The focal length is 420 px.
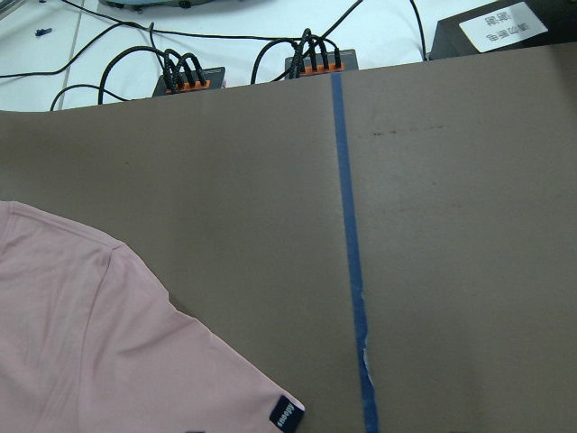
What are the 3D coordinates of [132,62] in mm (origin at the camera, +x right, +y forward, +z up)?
(-235, 621, 227)

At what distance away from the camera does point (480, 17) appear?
469 mm

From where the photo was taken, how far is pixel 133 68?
0.615 m

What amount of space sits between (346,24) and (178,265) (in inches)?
16.40

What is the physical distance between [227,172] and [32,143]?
22.4 cm

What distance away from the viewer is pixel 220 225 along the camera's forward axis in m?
0.377

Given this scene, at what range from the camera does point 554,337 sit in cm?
30.3

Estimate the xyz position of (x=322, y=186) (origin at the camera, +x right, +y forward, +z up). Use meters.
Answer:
(0.030, 0.378, 0.026)

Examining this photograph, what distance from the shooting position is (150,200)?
0.397 meters

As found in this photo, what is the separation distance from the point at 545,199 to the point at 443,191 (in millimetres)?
81

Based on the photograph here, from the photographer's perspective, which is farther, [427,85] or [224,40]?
[224,40]

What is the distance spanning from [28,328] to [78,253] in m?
0.076

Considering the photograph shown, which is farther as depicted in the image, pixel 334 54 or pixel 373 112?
pixel 334 54

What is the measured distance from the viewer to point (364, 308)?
0.330 m

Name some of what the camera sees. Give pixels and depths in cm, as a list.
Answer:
- tagged sleeve (90,342): 35.0 cm

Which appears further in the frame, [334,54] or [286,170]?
[334,54]

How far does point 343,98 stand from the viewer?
0.412 meters

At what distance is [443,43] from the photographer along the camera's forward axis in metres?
0.480
